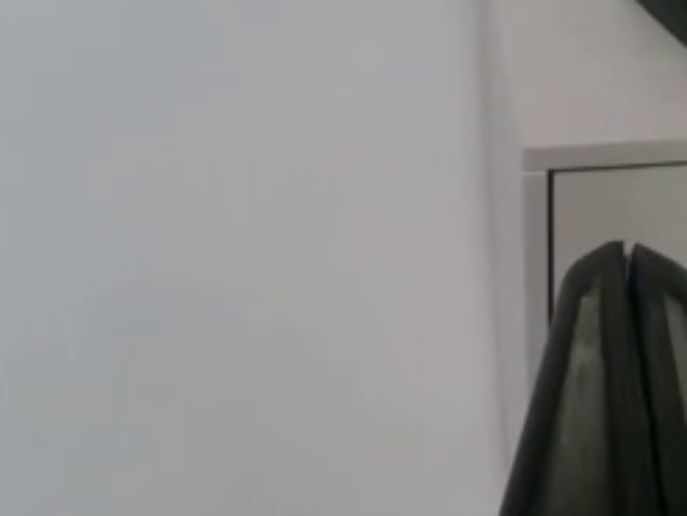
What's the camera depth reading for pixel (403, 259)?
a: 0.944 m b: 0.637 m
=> b
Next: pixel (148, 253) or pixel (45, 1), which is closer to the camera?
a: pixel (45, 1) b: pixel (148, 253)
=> a
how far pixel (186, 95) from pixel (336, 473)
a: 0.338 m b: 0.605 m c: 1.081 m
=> a
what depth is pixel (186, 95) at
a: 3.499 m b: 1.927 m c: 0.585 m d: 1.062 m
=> c
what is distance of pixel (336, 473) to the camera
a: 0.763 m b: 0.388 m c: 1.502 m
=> a
